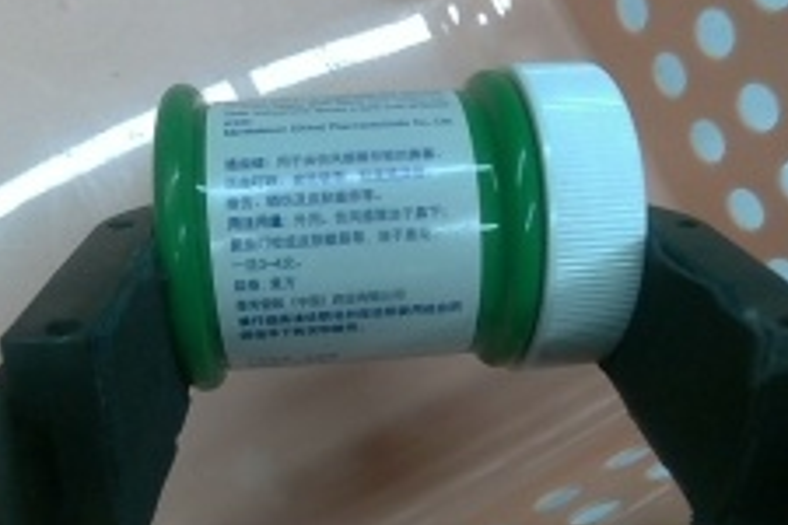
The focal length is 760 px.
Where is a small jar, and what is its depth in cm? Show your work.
Pixel: (397, 225)
Endpoints: (157, 239), (643, 207)
Apparent size = sqrt((643 - 157)**2 + (239 - 207)**2) = 487 px
Real size ~ 5.3 cm
Depth = focal length * real size / apparent size = 760 * 5.3 / 487 = 8.3 cm
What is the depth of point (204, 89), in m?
0.161
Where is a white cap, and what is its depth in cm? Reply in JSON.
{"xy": [576, 103], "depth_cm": 8.7}
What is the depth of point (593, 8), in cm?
15.8
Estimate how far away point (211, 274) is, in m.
0.082
